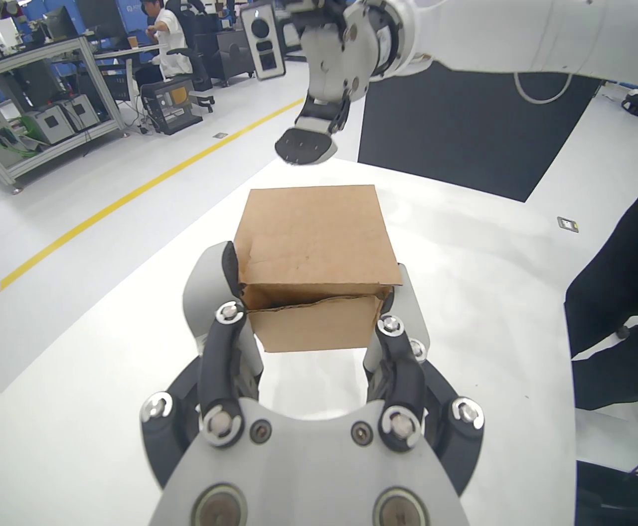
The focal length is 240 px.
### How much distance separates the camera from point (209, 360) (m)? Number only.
0.074

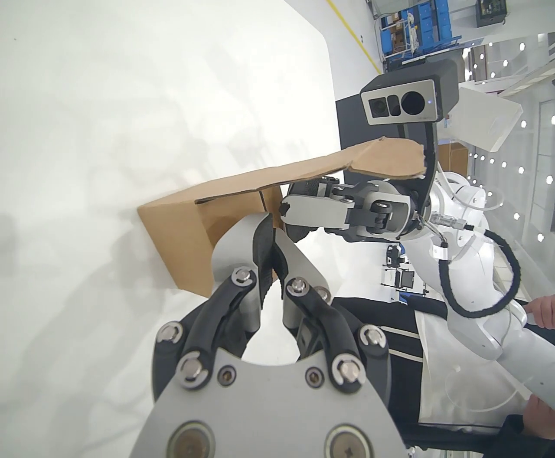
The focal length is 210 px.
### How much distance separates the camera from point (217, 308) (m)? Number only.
0.076

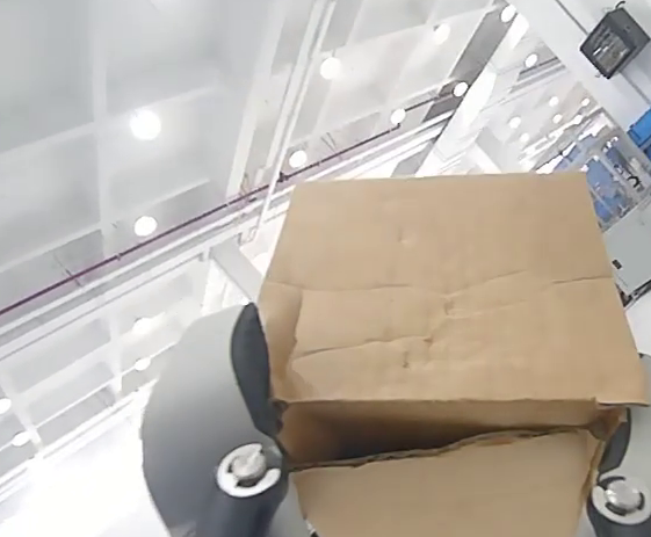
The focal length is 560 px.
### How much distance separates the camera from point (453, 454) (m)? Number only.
0.101

